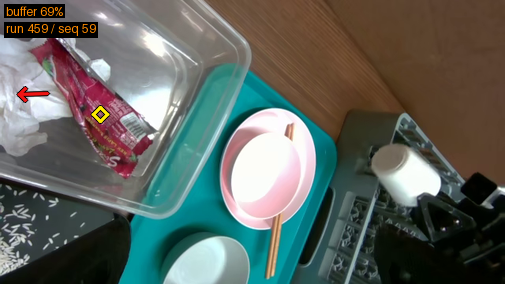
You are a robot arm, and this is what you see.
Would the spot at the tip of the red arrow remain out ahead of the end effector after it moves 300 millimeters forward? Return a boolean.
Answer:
false
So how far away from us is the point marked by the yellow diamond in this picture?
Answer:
about 246 millimeters
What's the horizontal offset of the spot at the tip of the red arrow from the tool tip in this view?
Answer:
left 193 millimeters
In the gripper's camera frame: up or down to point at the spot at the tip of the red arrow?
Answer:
up
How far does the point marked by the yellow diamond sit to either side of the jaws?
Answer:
left 148 millimeters
